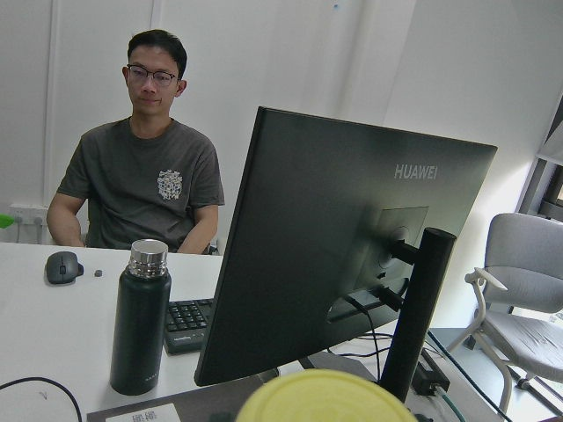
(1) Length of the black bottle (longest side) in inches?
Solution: ~9.1 in
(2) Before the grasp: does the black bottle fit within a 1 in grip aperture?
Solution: Nope
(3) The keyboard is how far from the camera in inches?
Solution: ~29.7 in
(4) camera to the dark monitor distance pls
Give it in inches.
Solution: ~17.6 in
